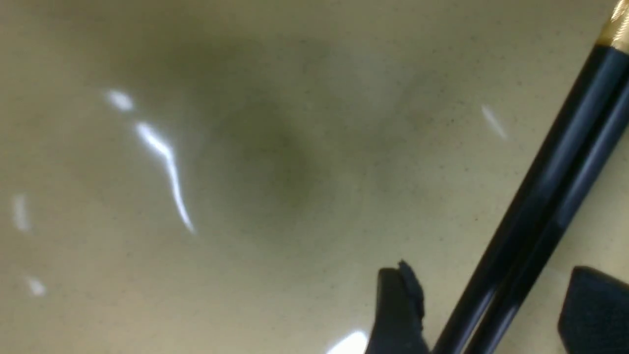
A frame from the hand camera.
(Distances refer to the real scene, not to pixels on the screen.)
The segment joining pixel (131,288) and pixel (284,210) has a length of 6.8 cm.
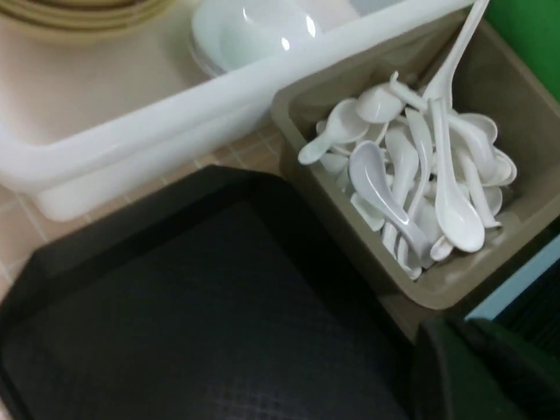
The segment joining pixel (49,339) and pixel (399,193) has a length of 32.7 cm.
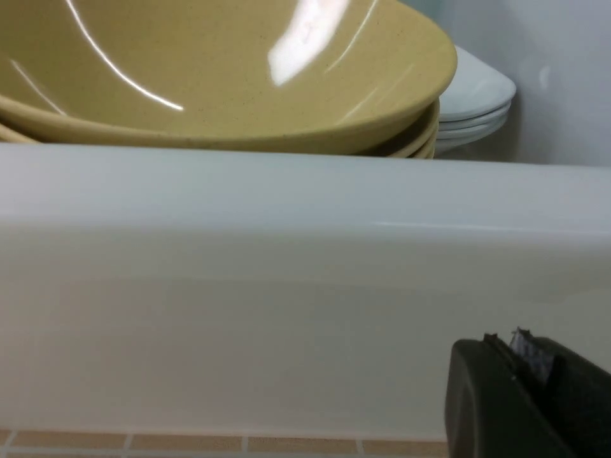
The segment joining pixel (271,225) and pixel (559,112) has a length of 29.4 cm.
